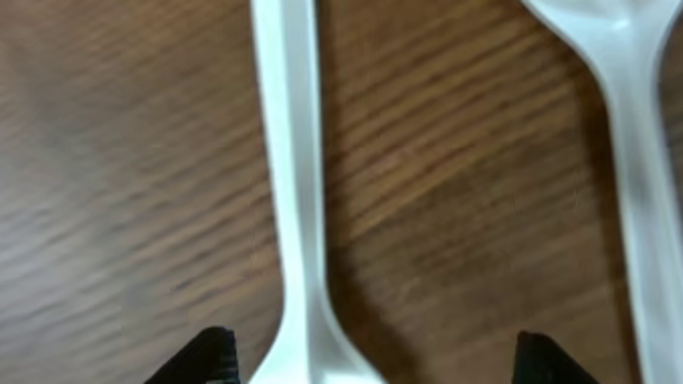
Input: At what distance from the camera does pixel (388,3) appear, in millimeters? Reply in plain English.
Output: The range from the camera to pixel (388,3) is 120 mm.
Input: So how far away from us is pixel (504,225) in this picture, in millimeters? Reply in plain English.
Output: In camera coordinates, pixel (504,225) has a depth of 126 mm.
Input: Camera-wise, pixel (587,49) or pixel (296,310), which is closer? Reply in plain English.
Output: Between pixel (587,49) and pixel (296,310), the one more in the foreground is pixel (587,49).
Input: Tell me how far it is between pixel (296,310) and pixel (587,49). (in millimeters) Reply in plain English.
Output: A straight line from pixel (296,310) to pixel (587,49) would be 74 mm long.
